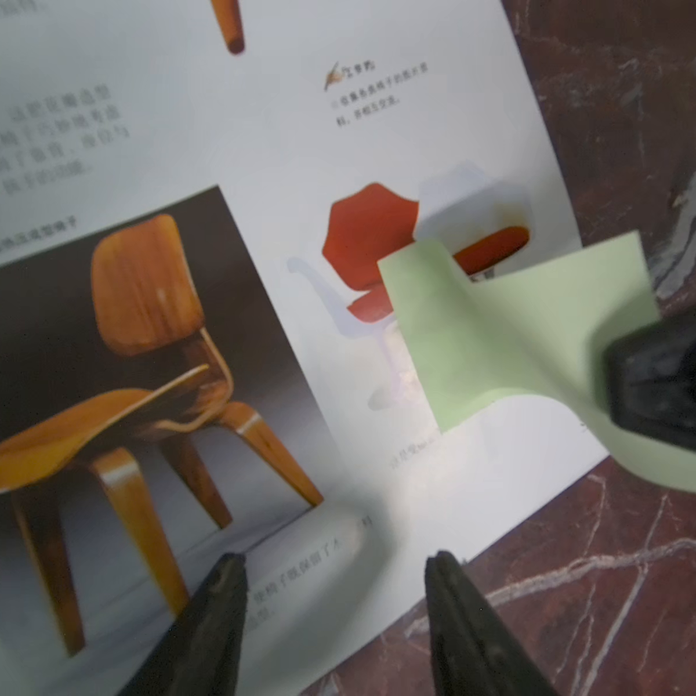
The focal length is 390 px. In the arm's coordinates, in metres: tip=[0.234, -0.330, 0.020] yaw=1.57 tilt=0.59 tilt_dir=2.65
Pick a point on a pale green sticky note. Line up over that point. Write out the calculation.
Pale green sticky note: pixel (546, 310)
Where the gripper would land: (324, 549)
Offset right in the picture ≈ 0.038 m
Offset up in the picture ≈ 0.056 m
Picture right, in the arm's axes = (cos(yaw), sin(yaw)) = (cos(1.57), sin(1.57)) = (0.001, 1.000)
Picture up, in the arm's axes = (-sin(yaw), cos(yaw)) = (-1.000, 0.001)
Move = offset right · picture right + offset up · picture up = 0.038 · (0.001, 1.000) + 0.056 · (-1.000, 0.001) = (-0.056, 0.038) m
Goal = tip + move = (0.234, -0.330) + (-0.056, 0.038) = (0.178, -0.292) m
Distance to move = √((-0.056)² + 0.038²) = 0.068 m
Lined up before the move (within 0.02 m)? 0.068 ≥ 0.02, so no
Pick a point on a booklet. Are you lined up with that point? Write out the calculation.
Booklet: pixel (98, 201)
Where the gripper would land: (324, 549)
Offset right in the picture ≈ -0.054 m
Offset up in the picture ≈ 0.082 m
Picture right, in the arm's axes = (cos(yaw), sin(yaw)) = (cos(1.57), sin(1.57)) = (0.001, 1.000)
Picture up, in the arm's axes = (-sin(yaw), cos(yaw)) = (-1.000, 0.001)
Move = offset right · picture right + offset up · picture up = -0.054 · (0.001, 1.000) + 0.082 · (-1.000, 0.001) = (-0.082, -0.054) m
Goal = tip + move = (0.234, -0.330) + (-0.082, -0.054) = (0.152, -0.384) m
Distance to move = √((-0.082)² + (-0.054)²) = 0.098 m
Lined up (within 0.02 m)? 0.098 ≥ 0.02, so no
